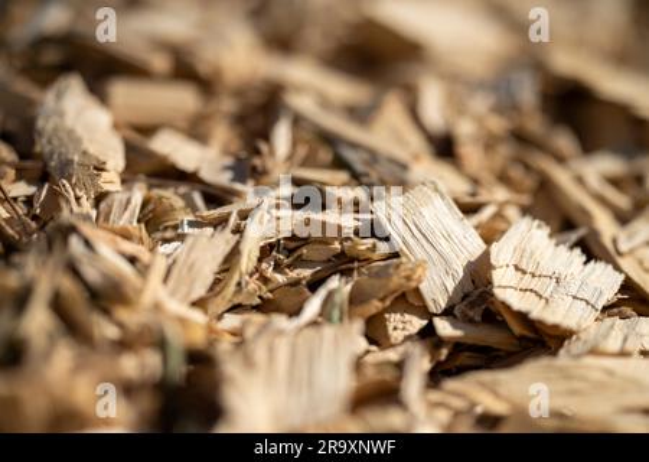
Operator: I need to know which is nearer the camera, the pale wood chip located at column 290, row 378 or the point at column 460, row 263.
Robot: the pale wood chip located at column 290, row 378
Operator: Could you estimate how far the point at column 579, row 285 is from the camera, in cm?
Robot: approximately 26.6 centimetres
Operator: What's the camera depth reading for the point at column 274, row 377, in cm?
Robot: approximately 22.2 centimetres
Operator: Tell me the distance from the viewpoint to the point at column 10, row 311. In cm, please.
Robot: approximately 21.6 centimetres
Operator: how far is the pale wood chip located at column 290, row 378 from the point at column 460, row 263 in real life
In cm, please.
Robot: approximately 6.3 centimetres
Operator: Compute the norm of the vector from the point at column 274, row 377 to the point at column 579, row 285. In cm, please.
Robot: approximately 8.4 centimetres
